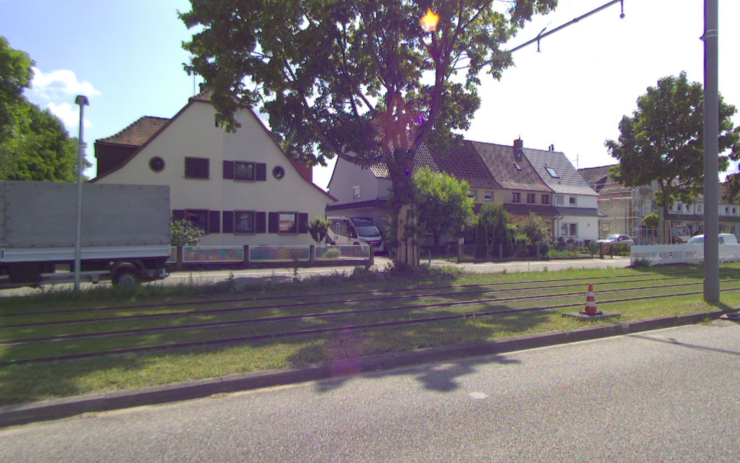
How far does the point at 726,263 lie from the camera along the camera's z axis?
23859mm

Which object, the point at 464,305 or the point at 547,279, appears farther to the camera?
the point at 547,279

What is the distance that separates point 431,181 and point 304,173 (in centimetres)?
929

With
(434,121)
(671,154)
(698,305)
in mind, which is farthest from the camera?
(671,154)

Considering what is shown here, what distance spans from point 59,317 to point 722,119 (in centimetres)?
2927

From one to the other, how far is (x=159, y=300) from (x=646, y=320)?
32.1 ft

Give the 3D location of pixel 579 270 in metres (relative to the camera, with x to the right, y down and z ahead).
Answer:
(8.12, 1.46, 18.70)

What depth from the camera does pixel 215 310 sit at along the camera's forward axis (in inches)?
389

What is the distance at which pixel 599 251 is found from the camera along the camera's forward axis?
3462 centimetres

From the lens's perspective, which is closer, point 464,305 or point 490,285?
point 464,305

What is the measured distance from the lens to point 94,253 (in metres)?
13.0

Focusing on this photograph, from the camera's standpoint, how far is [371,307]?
10.0m

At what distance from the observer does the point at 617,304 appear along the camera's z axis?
32.6 ft

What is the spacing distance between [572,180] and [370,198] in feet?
80.1

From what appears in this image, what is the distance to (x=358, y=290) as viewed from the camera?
13.0m

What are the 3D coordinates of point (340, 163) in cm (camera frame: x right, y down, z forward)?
(-254, -575, 4311)

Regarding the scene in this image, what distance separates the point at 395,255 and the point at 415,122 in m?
6.49

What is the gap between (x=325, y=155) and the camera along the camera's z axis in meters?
23.2

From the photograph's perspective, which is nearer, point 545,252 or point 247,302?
point 247,302

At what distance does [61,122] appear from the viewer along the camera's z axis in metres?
40.5

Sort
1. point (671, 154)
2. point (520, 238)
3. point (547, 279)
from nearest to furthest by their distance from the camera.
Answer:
point (547, 279), point (671, 154), point (520, 238)

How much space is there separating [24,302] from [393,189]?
446 inches

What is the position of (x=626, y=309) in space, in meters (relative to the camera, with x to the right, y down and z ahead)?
(4.90, 1.43, 9.19)
